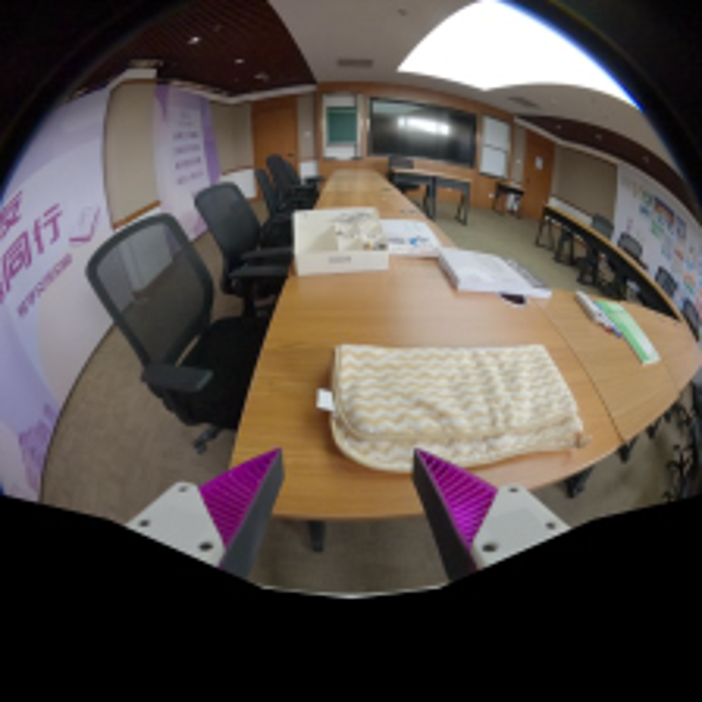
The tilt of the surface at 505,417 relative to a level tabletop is 5 deg.
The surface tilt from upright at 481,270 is 90 deg.
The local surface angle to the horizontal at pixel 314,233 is 45 deg.
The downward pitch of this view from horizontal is 42 deg.
